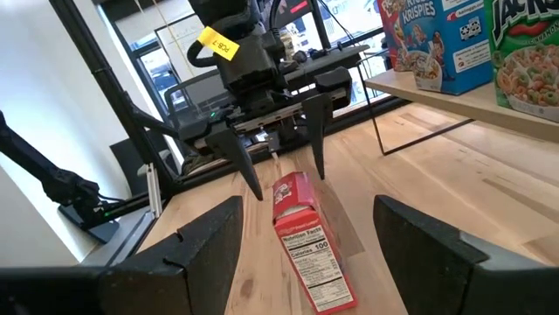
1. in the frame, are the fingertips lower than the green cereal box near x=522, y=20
yes
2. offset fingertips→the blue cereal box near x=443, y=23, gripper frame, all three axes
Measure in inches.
right by 4.9 inches / up by 3.1 inches / forward by 6.7 inches
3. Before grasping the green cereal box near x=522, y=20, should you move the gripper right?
yes
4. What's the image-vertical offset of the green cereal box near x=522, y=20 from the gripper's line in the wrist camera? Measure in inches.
up by 2.9 inches
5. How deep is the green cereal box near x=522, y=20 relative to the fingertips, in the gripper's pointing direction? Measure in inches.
around 3.4 inches
